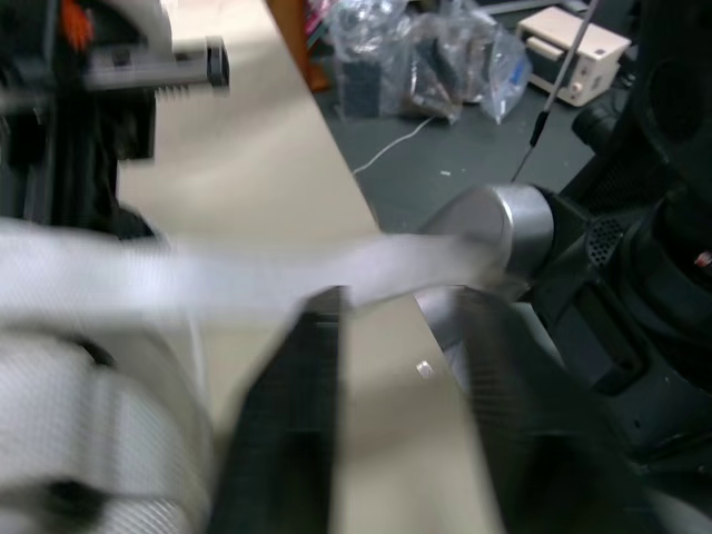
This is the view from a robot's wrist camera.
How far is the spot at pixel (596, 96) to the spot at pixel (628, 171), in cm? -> 118.6 centimeters
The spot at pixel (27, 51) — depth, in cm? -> I'd say 10.3 centimeters.
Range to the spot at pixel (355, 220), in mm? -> Roughly 181 millimeters.
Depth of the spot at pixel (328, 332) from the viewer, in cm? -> Depth: 7.8 centimeters.
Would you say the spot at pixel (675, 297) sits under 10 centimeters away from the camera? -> Nope.
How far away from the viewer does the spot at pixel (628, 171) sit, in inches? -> Its depth is about 18.5 inches.
